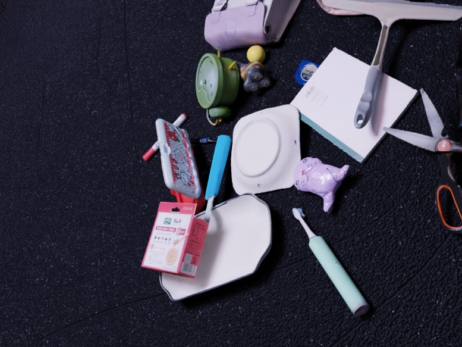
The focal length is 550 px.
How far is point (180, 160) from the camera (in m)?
1.06
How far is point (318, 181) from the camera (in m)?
0.90
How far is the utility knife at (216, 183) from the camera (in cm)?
105.3
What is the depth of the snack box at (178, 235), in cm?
100.4
